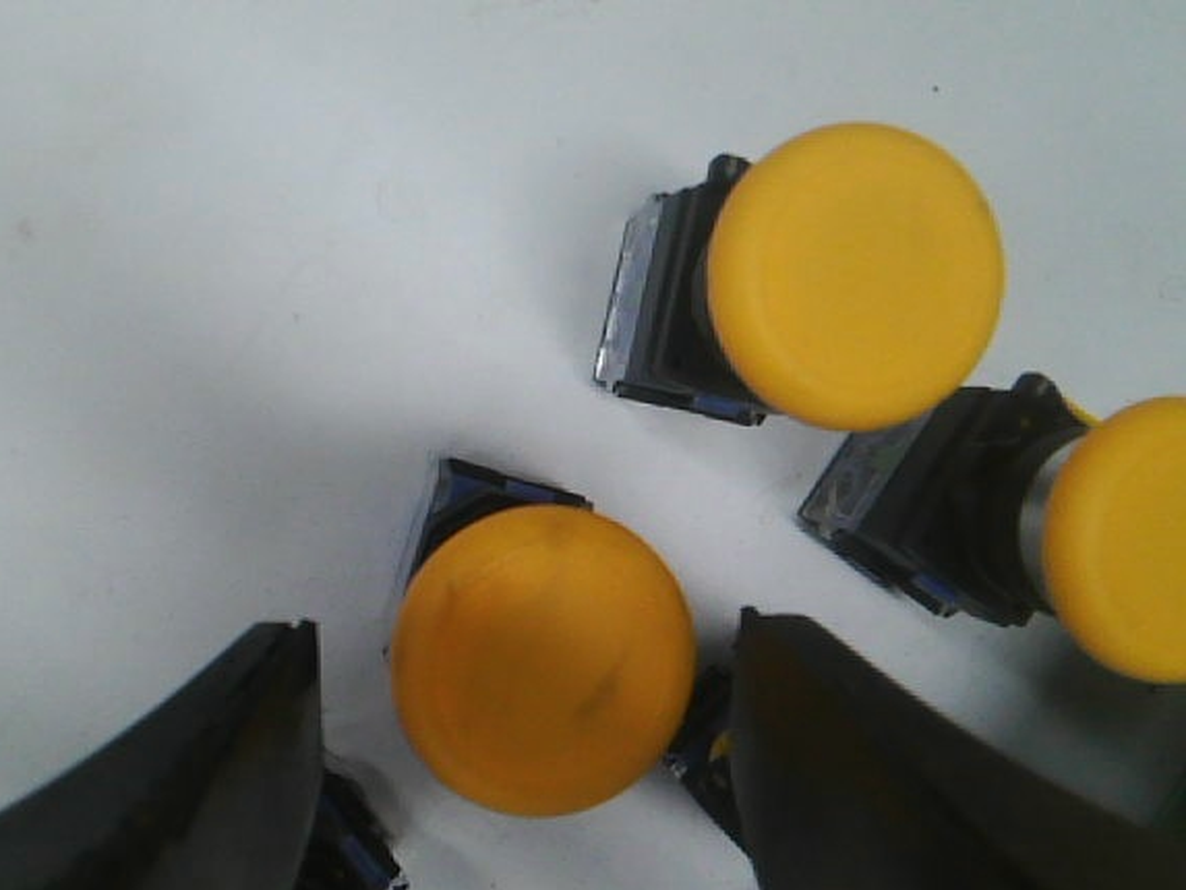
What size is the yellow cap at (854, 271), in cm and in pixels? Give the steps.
True size ≈ 3.8 cm
Opposite edges: (854, 125), (854, 429)
Size in the image = 429 - 125 = 304 px
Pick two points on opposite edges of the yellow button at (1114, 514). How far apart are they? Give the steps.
True size ≈ 3.4 cm
Opposite edges: (1114, 417), (1114, 669)
Size in the image = 669 - 417 = 252 px
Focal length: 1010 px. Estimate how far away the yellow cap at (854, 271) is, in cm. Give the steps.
Distance from the camera = focal length × true size / size in the image = 1010 × 3.8 / 304 = 12.6 cm
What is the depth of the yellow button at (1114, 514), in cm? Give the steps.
Distance from the camera = focal length × true size / size in the image = 1010 × 3.4 / 252 = 13.6 cm
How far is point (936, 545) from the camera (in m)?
0.17
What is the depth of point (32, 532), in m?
0.18
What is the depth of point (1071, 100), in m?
0.21
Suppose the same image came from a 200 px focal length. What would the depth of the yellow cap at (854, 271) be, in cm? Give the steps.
Distance from the camera = focal length × true size / size in the image = 200 × 3.8 / 304 = 2.5 cm
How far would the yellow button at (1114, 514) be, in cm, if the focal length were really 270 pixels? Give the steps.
Distance from the camera = focal length × true size / size in the image = 270 × 3.4 / 252 = 3.6 cm
